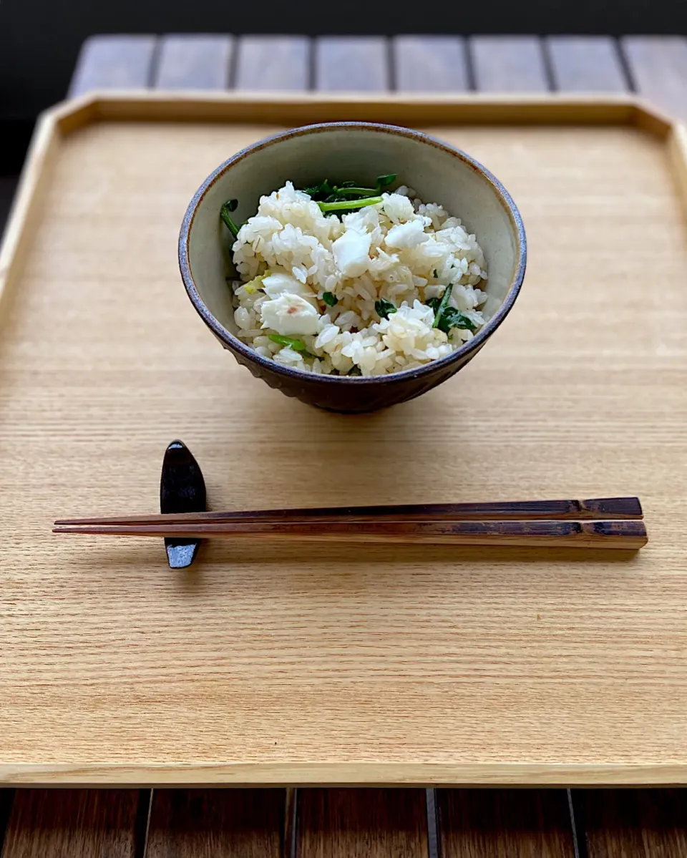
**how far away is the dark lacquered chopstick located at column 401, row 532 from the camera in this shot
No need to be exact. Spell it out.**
Four hundred sixty-eight millimetres.

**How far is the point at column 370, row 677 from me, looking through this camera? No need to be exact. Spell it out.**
Four hundred forty-five millimetres.

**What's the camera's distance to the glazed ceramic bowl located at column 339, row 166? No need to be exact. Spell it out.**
Four hundred ninety-nine millimetres.

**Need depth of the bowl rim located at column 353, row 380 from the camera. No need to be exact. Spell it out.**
Four hundred thirty-four millimetres.

